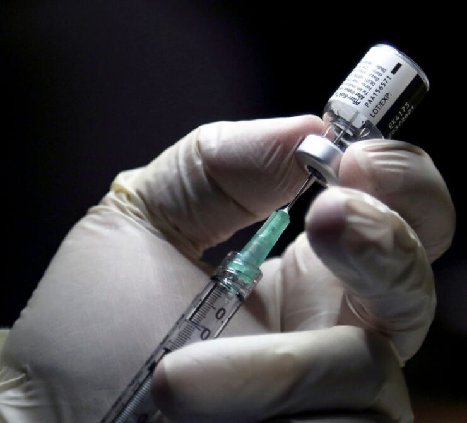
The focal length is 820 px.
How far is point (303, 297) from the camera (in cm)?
22.8
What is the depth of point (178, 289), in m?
0.220
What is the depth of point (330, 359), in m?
0.179
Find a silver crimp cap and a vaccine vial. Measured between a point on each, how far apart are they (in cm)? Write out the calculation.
Silver crimp cap: pixel (320, 158), depth ≈ 18.6 cm
Vaccine vial: pixel (365, 108), depth ≈ 18.5 cm
Offset across the image ≈ 1.5 cm
Depth offset = 18.6 - 18.5 = 0.1 cm
Total distance = √(offset across the image² + depth offset²) = √(1.5² + 0.1²) = 1.5 cm
